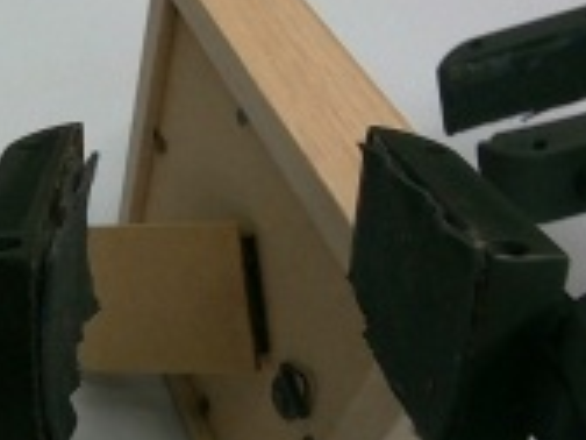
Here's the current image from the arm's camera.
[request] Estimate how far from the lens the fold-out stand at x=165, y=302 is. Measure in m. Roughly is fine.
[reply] 0.18
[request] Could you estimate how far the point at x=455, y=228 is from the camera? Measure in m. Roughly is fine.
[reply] 0.08
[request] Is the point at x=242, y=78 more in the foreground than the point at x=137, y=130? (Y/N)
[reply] Y
